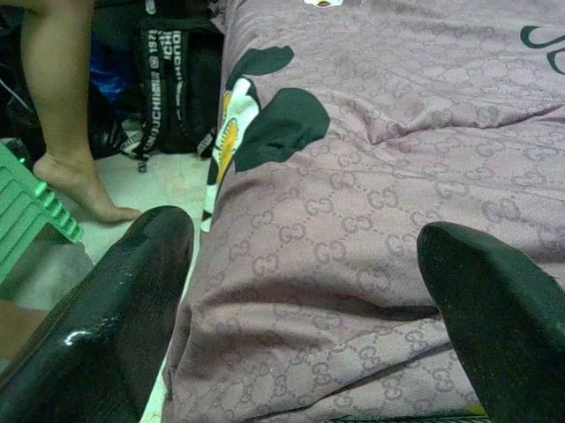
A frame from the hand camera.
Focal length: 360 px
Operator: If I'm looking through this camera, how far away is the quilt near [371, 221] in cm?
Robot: ~18.3 centimetres.
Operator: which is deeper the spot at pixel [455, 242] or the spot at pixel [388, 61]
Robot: The spot at pixel [388, 61].
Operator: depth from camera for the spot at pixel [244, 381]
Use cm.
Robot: ~19.8 centimetres.
